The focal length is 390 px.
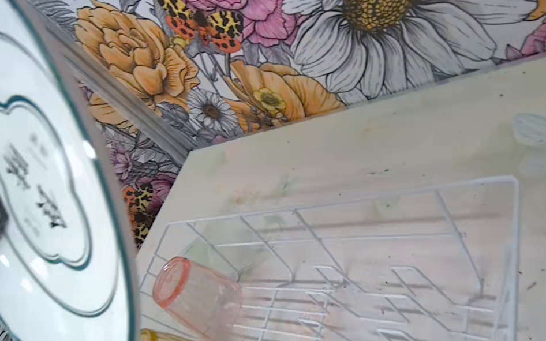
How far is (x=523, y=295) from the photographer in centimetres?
31.5

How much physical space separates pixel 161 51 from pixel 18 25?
2.075ft

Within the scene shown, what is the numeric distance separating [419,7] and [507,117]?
0.16 m

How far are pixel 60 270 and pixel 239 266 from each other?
39.9 centimetres

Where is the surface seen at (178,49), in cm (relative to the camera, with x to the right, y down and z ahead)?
(-17.5, -20.0, 73.9)

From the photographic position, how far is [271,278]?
1.714 ft

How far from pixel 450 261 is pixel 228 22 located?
0.47 meters

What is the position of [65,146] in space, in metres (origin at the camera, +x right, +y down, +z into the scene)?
(-0.087, -0.008, 0.164)

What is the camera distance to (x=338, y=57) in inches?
23.63

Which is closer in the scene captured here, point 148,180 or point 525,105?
point 525,105

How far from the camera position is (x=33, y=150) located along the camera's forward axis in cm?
18.1

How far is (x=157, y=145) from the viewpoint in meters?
0.98

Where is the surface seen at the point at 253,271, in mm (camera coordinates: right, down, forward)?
(-29, 142, 558)

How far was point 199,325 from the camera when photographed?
0.47m

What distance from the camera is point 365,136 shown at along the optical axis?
0.56 m

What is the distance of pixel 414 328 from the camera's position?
1.170ft

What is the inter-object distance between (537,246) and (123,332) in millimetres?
340

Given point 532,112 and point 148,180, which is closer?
point 532,112

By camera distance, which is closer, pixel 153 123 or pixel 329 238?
pixel 329 238

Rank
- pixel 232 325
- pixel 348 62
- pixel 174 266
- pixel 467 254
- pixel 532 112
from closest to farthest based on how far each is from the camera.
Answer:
pixel 467 254
pixel 532 112
pixel 174 266
pixel 232 325
pixel 348 62

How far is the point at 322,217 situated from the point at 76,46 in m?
0.67

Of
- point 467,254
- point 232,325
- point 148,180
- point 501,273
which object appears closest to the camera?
point 501,273

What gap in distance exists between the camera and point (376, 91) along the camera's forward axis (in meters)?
0.62
